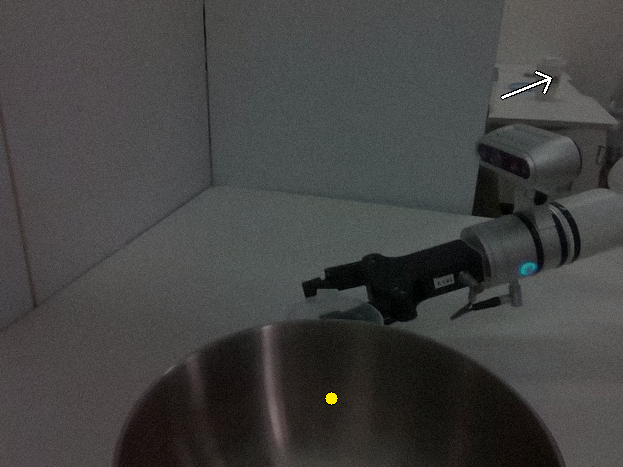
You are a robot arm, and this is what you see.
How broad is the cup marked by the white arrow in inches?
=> 2.7 inches.
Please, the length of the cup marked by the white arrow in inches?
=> 4.9 inches.
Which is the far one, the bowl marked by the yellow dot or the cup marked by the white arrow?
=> The cup.
